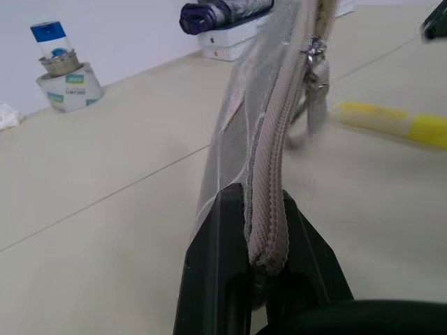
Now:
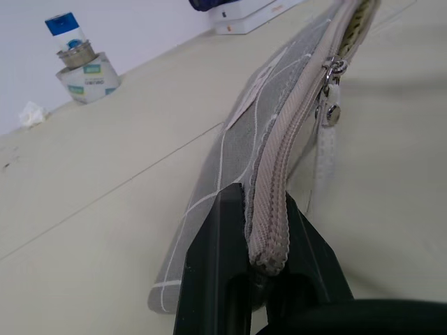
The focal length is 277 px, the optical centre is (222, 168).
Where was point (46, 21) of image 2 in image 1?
[32, 28]
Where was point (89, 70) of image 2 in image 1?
[71, 79]
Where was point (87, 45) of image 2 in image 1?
[72, 55]
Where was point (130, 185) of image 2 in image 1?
[106, 206]
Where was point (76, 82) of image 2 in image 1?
[56, 89]
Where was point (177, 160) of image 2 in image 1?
[156, 184]
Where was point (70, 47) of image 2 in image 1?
[54, 55]
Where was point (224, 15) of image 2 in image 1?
[212, 41]
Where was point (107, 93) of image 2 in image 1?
[87, 104]
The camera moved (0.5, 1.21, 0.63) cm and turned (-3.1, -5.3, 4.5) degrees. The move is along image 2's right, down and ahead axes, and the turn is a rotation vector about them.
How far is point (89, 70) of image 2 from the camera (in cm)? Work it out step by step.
Same point in image 1: (71, 79)
Lens distortion: small
Corrected for the turn = (71, 79) rotated by (3.1, 5.3, -4.5) degrees = (94, 78)
Shift in y = 78 − 70 = 8 px, too small to triangulate
Estimated depth ≈ 47.1 cm
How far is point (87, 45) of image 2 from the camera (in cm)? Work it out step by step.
Same point in image 1: (72, 55)
Lens distortion: small
Corrected for the turn = (72, 55) rotated by (3.1, 5.3, -4.5) degrees = (92, 54)
Shift in y = 54 − 45 = 9 px, too small to triangulate
Estimated depth ≈ 46.5 cm
